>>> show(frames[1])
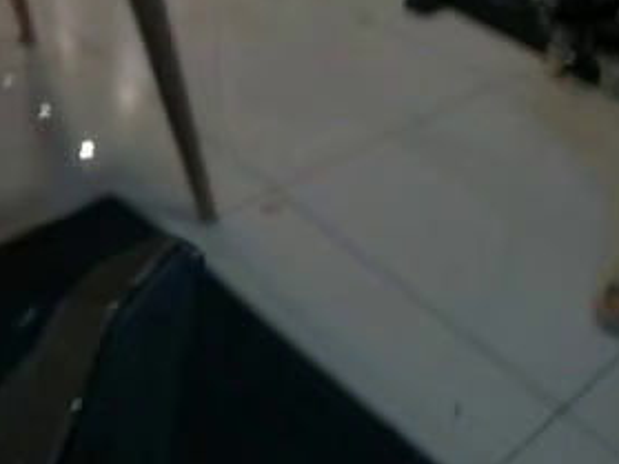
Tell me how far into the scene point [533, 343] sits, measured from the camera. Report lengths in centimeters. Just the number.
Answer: 114.8
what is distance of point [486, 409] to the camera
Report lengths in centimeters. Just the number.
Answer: 106.8
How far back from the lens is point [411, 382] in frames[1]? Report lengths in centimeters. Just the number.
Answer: 109.5
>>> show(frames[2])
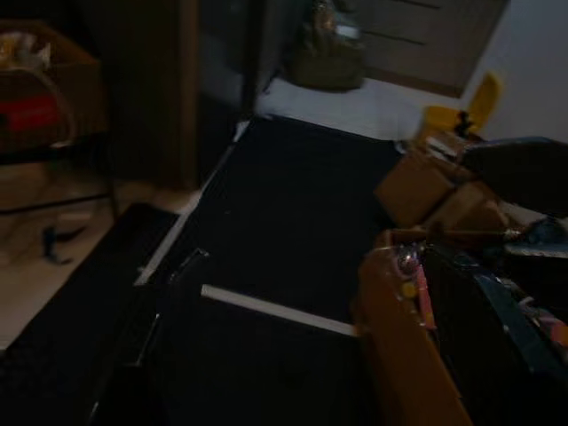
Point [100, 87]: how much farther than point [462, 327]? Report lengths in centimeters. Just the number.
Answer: 74.5
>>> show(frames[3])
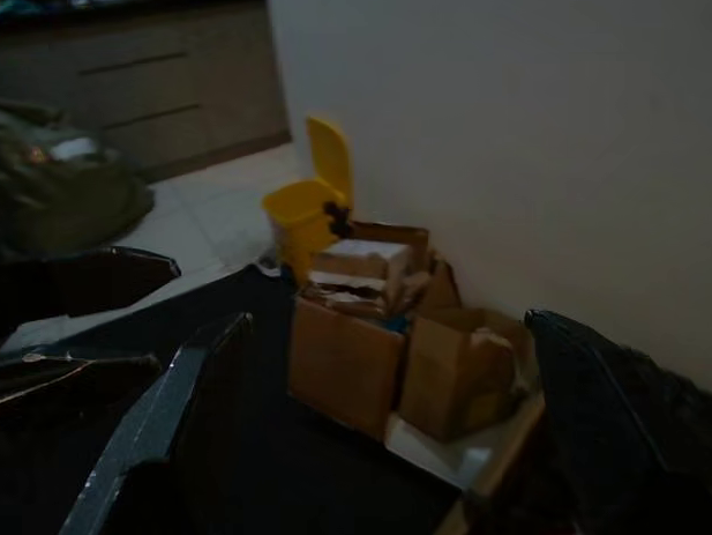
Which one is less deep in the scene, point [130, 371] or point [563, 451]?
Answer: point [563, 451]
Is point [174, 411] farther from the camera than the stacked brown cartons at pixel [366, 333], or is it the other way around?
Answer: stacked brown cartons at pixel [366, 333]
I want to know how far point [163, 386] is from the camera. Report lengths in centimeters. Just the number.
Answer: 8.0
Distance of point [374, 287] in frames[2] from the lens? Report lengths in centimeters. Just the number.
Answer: 84.4
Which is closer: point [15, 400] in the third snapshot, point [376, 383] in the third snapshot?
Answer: point [15, 400] in the third snapshot
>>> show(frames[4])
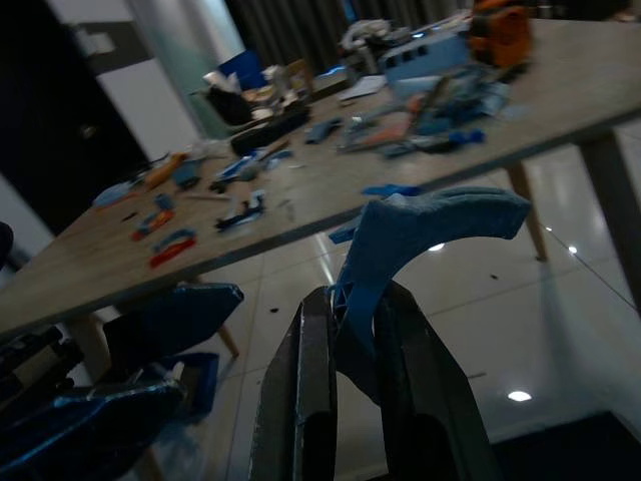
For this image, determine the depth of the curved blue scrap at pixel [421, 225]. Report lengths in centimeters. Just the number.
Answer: 8.9
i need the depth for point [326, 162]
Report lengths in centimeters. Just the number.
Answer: 60.9
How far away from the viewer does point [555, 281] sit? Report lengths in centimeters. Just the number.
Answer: 111.3
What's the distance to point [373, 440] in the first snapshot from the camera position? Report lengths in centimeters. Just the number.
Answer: 101.2
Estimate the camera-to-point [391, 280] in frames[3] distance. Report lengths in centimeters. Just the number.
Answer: 87.2
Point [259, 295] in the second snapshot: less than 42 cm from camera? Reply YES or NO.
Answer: NO
